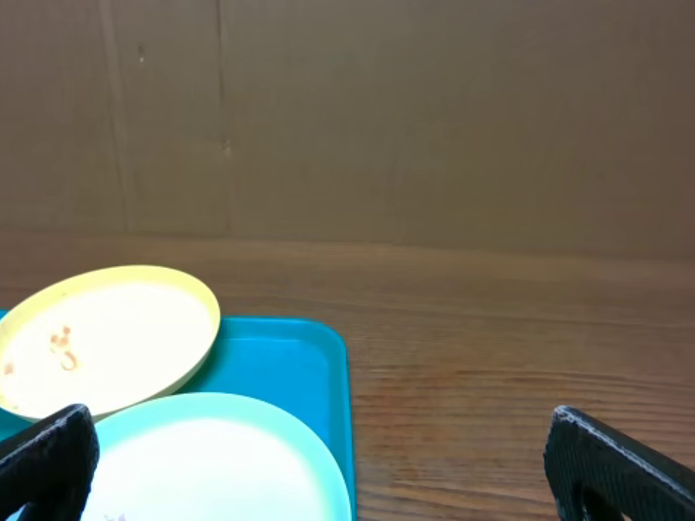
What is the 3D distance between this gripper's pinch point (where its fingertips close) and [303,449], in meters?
0.217

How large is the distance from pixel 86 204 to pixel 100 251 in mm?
93

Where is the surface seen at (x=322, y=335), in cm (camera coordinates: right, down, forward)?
(-2.3, 6.5, 41.0)

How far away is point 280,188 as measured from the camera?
61.2cm

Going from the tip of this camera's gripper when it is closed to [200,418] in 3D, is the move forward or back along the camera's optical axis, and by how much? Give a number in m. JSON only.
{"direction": "forward", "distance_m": 0.224}

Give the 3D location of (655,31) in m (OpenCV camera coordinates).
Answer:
(0.317, -0.237, 0.500)

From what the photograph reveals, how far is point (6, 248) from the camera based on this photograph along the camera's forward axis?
0.582m

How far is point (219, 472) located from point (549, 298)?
37.9 cm

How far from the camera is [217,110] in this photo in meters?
0.573

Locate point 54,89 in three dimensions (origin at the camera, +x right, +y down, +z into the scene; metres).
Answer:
(-0.372, -0.218, 0.568)

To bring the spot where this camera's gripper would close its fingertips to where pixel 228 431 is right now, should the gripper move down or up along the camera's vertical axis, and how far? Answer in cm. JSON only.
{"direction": "down", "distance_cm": 8.2}

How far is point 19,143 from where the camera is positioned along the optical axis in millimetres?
599

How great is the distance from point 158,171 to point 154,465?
1.386 feet

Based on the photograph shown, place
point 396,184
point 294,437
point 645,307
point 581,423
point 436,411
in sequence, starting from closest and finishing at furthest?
point 581,423 < point 294,437 < point 436,411 < point 645,307 < point 396,184

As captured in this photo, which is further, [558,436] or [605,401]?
[605,401]

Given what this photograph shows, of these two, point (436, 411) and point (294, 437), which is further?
point (436, 411)

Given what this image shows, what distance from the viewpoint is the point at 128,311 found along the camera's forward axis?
1.397ft

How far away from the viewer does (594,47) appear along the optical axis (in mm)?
512

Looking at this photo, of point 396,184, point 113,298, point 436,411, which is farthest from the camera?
point 396,184

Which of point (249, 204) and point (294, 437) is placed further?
point (249, 204)

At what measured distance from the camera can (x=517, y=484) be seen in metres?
0.303

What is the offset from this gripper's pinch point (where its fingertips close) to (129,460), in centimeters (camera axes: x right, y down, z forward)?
(-13.4, 9.4, 19.7)

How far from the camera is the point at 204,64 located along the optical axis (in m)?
0.550

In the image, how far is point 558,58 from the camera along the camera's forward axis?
0.520 meters

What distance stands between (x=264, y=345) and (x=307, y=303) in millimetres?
88

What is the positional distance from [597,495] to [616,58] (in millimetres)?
559

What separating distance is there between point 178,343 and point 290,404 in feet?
0.378
